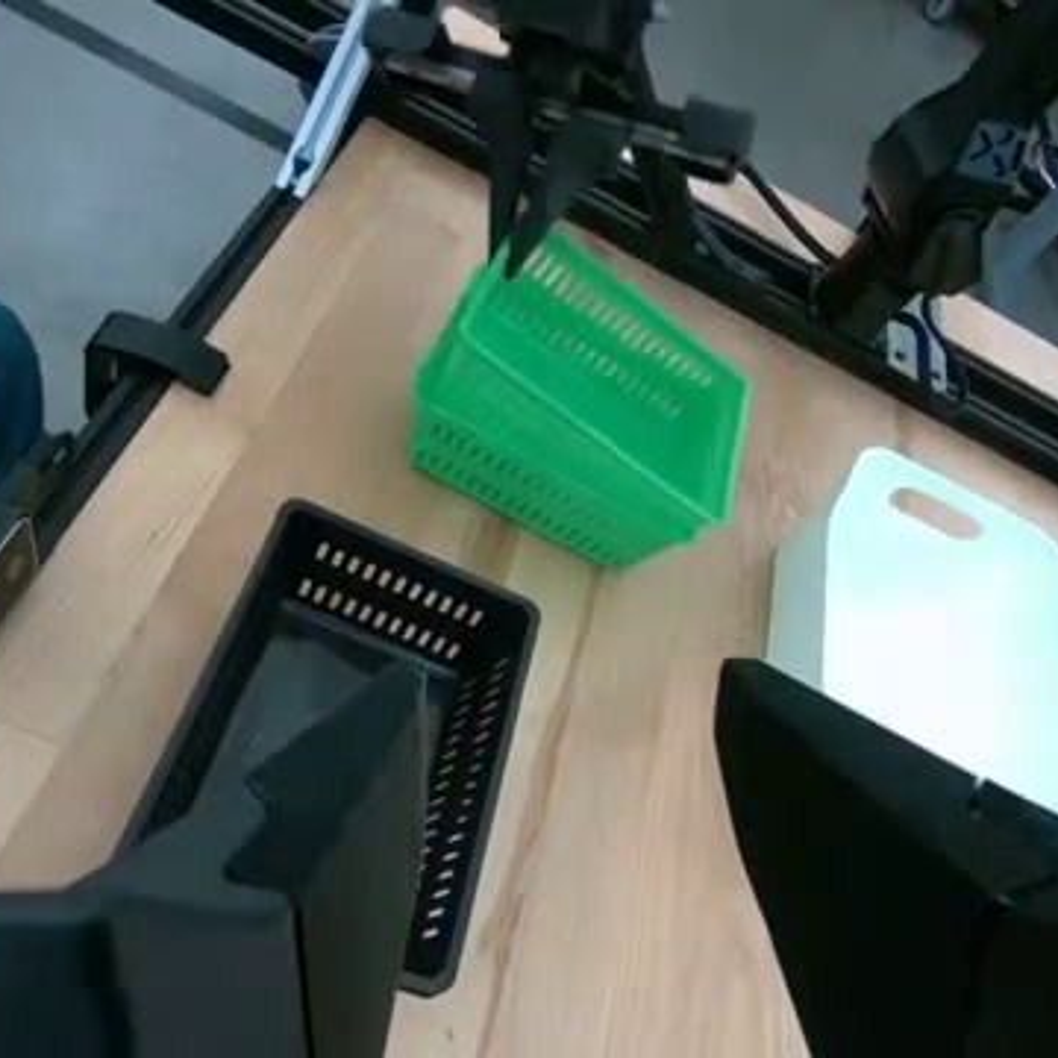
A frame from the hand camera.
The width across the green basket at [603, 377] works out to 157 mm.
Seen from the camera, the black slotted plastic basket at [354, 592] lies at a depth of 395 mm.
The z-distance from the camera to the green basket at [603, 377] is 518 mm.
